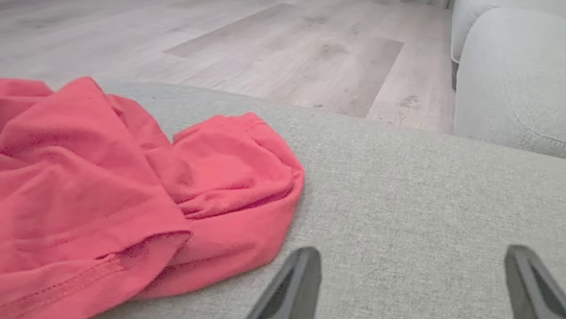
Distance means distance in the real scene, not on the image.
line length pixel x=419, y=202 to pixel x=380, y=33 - 2.24 m
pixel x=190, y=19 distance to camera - 2.17 m
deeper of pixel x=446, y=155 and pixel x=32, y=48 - Pixel x=32, y=48
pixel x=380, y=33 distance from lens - 2.40 m
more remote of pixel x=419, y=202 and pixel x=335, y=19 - Pixel x=335, y=19
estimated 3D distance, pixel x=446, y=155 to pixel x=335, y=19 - 2.28 m
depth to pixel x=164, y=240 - 0.21 m
